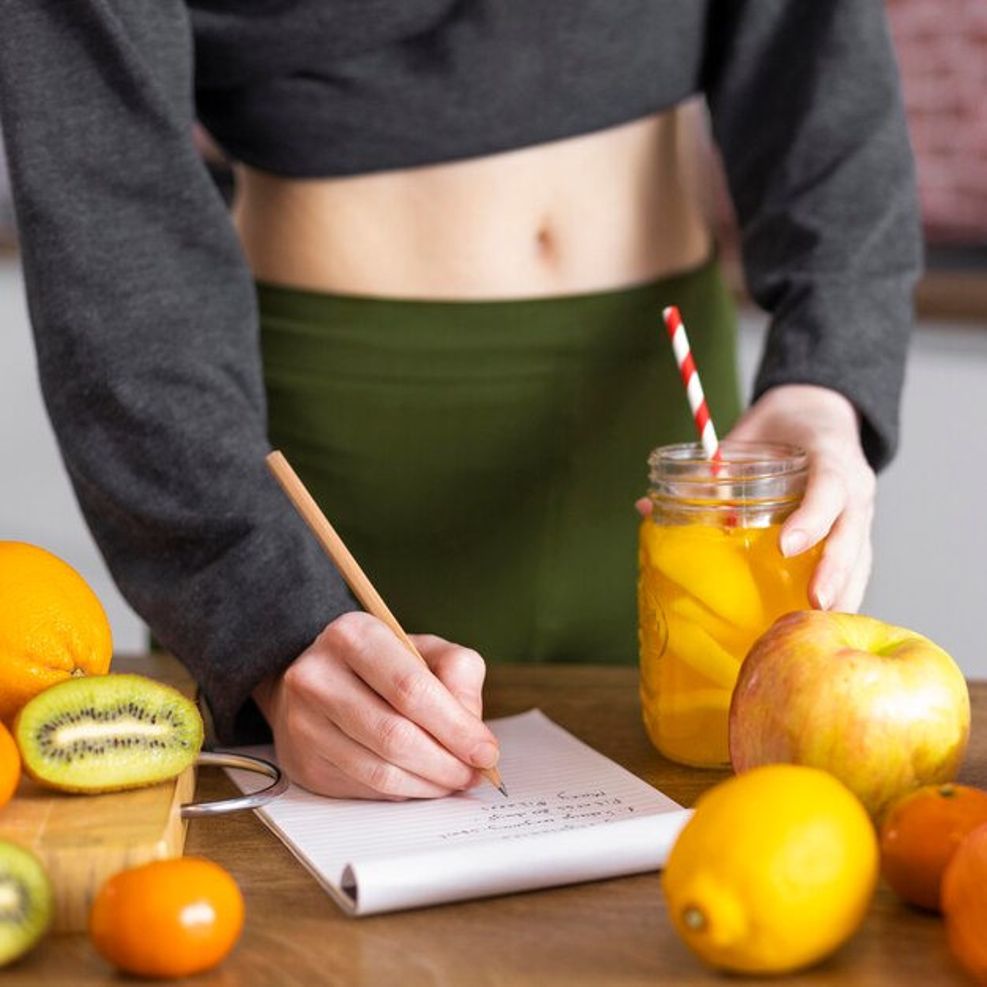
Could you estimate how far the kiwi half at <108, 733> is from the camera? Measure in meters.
approximately 0.858 m
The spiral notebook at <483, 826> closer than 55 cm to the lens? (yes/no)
no
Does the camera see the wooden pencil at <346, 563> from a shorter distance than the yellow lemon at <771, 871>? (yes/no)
no
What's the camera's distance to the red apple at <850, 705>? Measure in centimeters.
approximately 84.6 cm
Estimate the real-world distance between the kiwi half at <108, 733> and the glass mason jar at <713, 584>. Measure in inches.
approximately 9.8 in
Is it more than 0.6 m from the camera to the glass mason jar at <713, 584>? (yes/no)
yes
